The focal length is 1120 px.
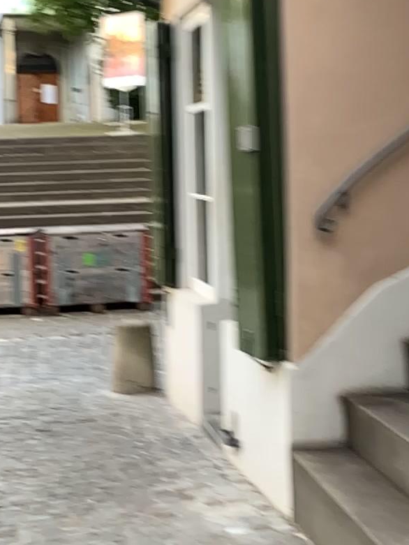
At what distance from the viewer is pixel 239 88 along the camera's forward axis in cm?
434

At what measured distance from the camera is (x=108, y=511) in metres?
4.56

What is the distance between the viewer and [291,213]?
4.20m

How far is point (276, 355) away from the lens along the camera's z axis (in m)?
4.24
